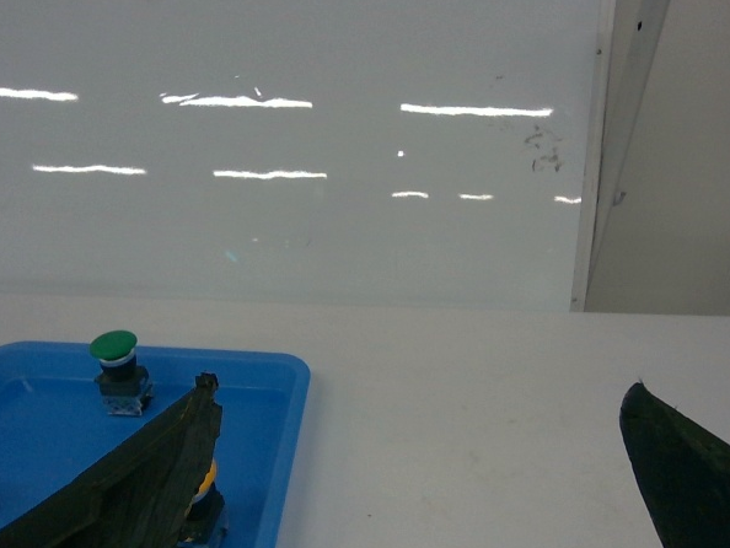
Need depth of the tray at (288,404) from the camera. Looks like 438 millimeters.
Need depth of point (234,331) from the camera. Looks like 592 millimeters.
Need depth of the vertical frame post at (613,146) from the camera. Looks like 623 millimeters.
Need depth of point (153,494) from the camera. Looks like 75 millimeters.
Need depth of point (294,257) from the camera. Looks like 664 millimeters.
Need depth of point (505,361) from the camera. Looks like 554 millimeters.
